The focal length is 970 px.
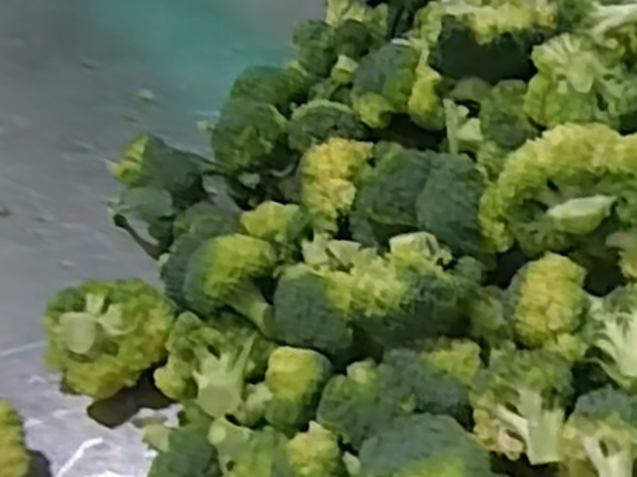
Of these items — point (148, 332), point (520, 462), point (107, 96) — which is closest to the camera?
point (520, 462)

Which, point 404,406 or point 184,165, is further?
point 184,165

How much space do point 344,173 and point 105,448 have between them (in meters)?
0.22

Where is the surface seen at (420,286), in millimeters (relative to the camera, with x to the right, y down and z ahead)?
(50, 23, 475)

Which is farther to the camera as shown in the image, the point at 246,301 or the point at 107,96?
the point at 107,96

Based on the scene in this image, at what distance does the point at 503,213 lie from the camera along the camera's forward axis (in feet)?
1.69

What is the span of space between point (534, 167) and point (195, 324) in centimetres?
20.4

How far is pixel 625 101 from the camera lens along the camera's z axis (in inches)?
21.19

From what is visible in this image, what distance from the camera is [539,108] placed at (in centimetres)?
55.3

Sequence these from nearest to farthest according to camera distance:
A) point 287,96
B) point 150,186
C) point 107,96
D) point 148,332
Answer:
point 148,332, point 150,186, point 287,96, point 107,96

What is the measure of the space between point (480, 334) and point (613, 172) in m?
0.11

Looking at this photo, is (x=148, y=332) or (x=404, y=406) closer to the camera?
(x=404, y=406)

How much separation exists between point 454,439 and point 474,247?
0.12 m

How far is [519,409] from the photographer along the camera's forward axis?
47.6 centimetres

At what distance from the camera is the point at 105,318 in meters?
0.56

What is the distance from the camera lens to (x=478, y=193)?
0.52 m

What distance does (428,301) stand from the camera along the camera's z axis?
1.570 ft

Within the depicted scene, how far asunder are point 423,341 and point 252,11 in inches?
18.92

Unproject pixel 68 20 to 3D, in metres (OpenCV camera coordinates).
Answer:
(-0.221, -0.193, 0.857)

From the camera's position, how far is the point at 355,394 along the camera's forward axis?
485 millimetres

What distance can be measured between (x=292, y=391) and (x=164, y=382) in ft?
0.27

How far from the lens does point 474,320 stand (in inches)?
20.27

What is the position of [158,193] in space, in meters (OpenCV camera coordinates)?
(-0.099, -0.028, 0.603)
